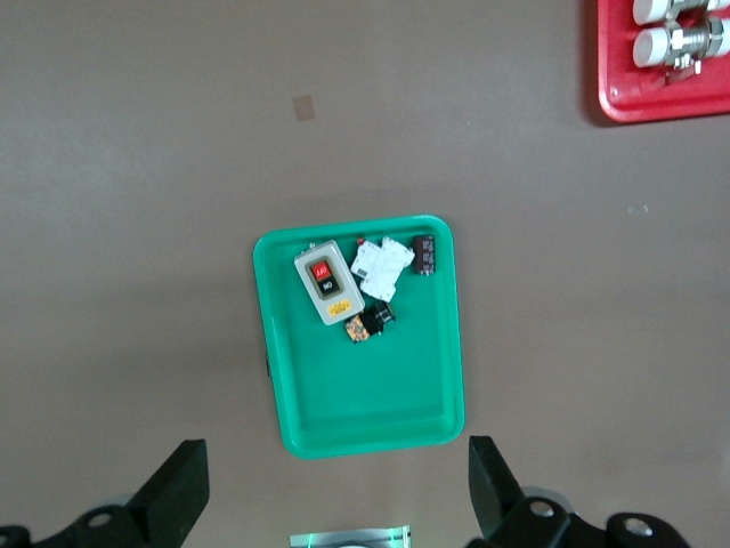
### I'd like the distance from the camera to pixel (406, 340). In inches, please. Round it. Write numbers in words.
Twenty-five inches

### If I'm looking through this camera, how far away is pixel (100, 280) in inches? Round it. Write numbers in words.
Twenty-four inches

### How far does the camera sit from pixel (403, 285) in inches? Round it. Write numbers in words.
Twenty-four inches

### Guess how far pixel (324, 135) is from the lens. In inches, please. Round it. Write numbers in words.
Twenty-three inches

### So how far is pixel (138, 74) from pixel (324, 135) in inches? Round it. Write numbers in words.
Ten inches

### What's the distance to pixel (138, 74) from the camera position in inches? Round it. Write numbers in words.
Twenty-two inches

